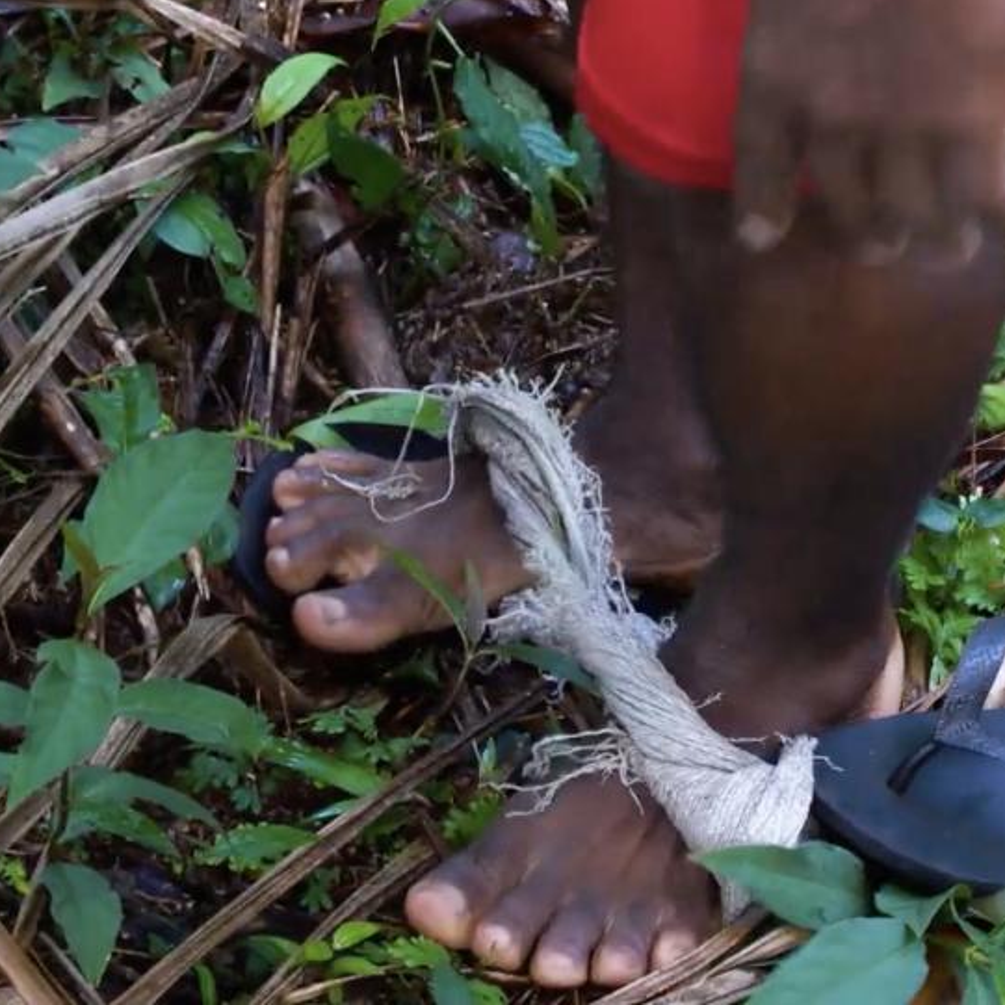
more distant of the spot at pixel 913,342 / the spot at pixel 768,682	The spot at pixel 768,682
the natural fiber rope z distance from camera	1.29 m
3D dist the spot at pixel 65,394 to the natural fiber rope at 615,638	0.31 m
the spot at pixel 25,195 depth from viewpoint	1.39 m
